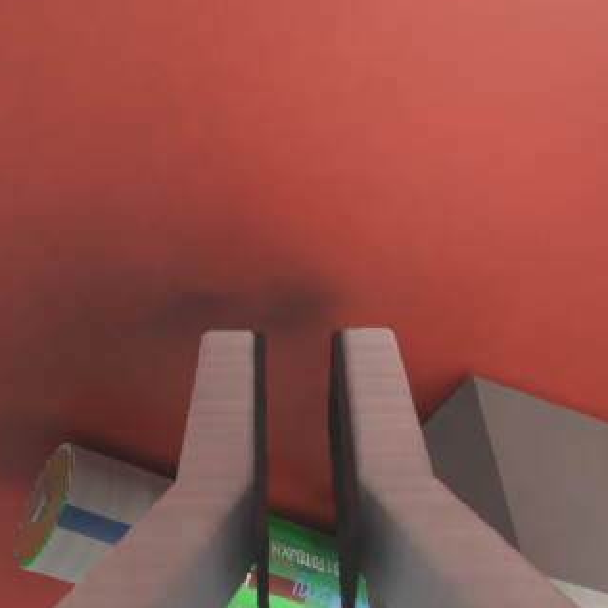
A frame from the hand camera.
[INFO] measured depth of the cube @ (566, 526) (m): 0.138
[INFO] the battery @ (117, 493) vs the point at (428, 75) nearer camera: point at (428, 75)
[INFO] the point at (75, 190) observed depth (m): 0.123
